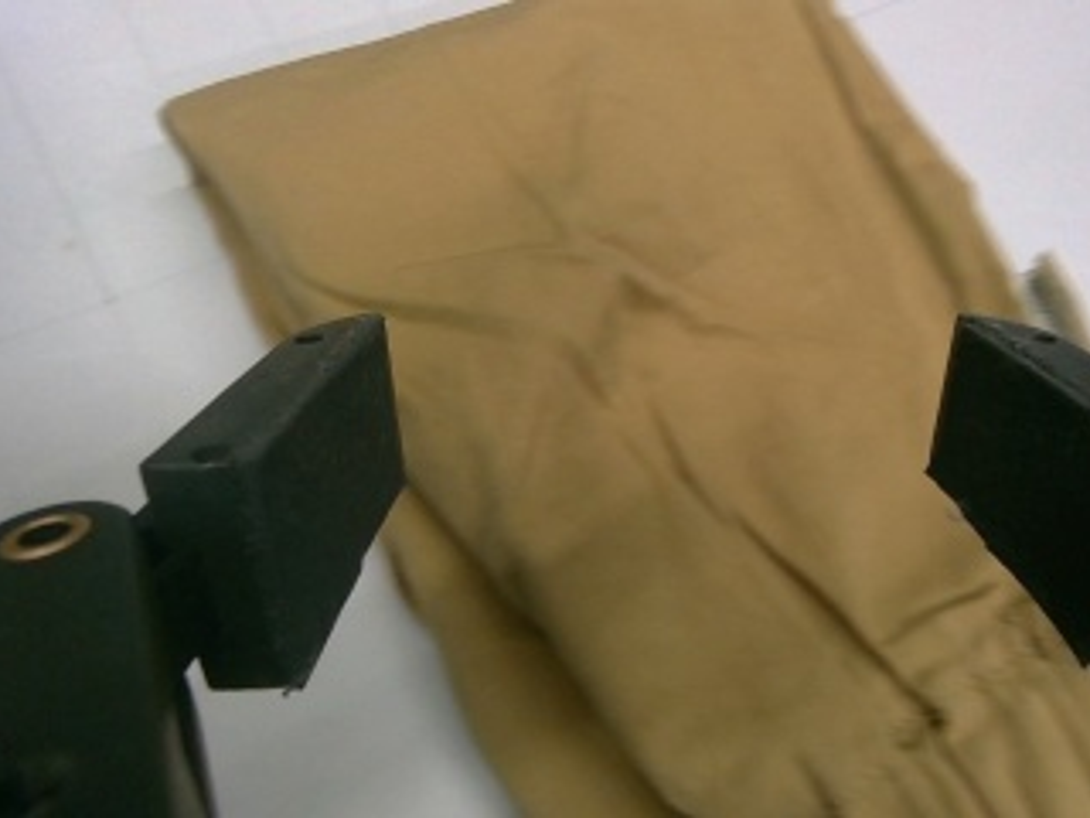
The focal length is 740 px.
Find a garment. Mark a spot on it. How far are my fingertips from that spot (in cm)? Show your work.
Where the fingertips would meet: pixel (663, 377), depth ≈ 10.8 cm
Garment: pixel (659, 342), depth ≈ 15.5 cm
Ahead = object depth - fingertip depth = 15.5 - 10.8 = 4.7 cm
Right of the fingertips ≈ 0.1 cm
Down from the fingertips ≈ -0.9 cm
Total distance = sqrt(ahead^2 + right^2 + down^2) = sqrt(4.7^2 + 0.1^2 + (-0.9)^2) = 4.8 cm
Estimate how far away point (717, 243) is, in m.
0.171
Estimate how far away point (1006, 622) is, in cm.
13.5
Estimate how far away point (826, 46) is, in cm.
19.8
